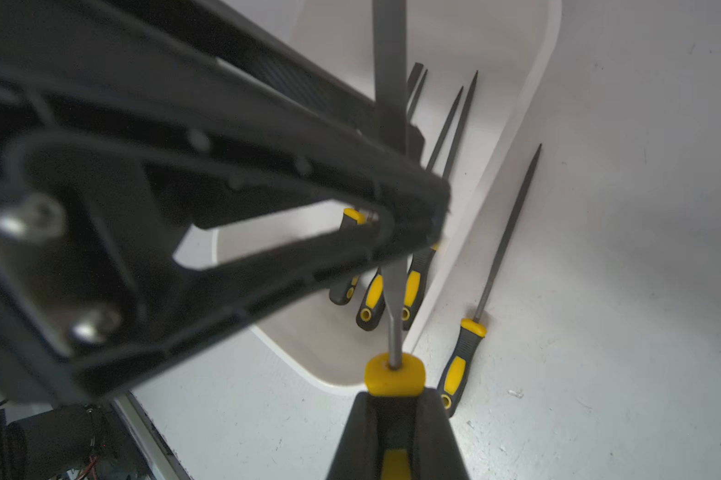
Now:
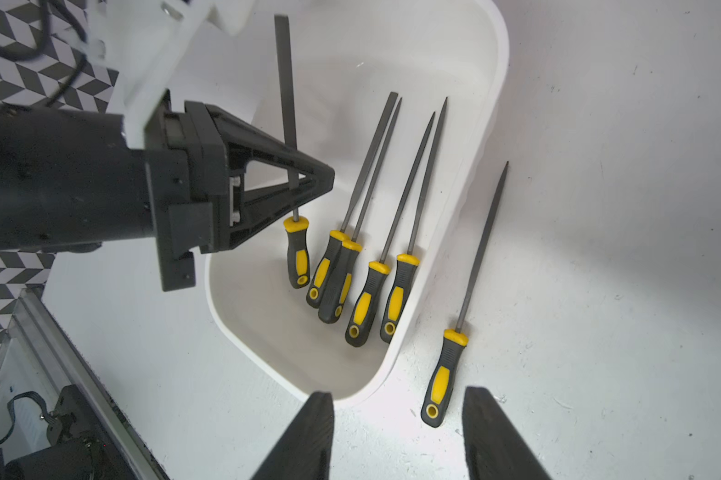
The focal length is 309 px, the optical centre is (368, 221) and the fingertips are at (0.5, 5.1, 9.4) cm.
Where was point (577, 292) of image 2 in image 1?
[607, 289]
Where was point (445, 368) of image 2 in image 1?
[461, 358]
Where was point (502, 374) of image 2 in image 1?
[520, 368]
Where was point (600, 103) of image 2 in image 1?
[649, 84]
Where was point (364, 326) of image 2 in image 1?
[377, 310]
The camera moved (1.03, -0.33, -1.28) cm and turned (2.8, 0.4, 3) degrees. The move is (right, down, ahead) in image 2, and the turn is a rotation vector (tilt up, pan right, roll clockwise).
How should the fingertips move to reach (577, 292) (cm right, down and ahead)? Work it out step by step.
Match in image 1: (607, 289)
Lens distortion: small
Without the rotation = (607, 289) rotated by (-2.8, -0.4, -3) degrees = (610, 292)
Parallax in x = 610 - 577 = 33 px
Pixels from centre = 610 - 368 = 242 px
Depth = (focal length * move right - pixels from centre * move ahead) / parallax = (309 * 1.03 - 242 * (-1.28)) / 33 = (318.27 - (-309.76)) / 33 = 628.03 / 33 = 19.0 cm
Right of the camera ≈ 12.8 cm
Down from the camera ≈ 4.0 cm
Offset = (right, down, depth) - fingertips = (12.8, 4.0, 19.0) - (0.5, 5.1, 9.4) = (12.3, -1.1, 9.6) cm
Is that point where the fingertips would close? no
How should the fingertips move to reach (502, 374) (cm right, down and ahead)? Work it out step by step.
Match in image 1: (520, 368)
Lens distortion: small
Without the rotation = (520, 368) rotated by (-2.8, -0.4, -3) degrees = (529, 378)
Parallax in x = 529 - 502 = 27 px
Pixels from centre = 529 - 368 = 161 px
Depth = (focal length * move right - pixels from centre * move ahead) / parallax = (309 * 1.03 - 161 * (-1.28)) / 27 = (318.27 - (-206.08)) / 27 = 524.35 / 27 = 19.4 cm
Right of the camera ≈ 8.4 cm
Down from the camera ≈ 8.9 cm
Offset = (right, down, depth) - fingertips = (8.4, 8.9, 19.4) - (0.5, 5.1, 9.4) = (7.9, 3.8, 10.0) cm
Is that point where the fingertips would close? no
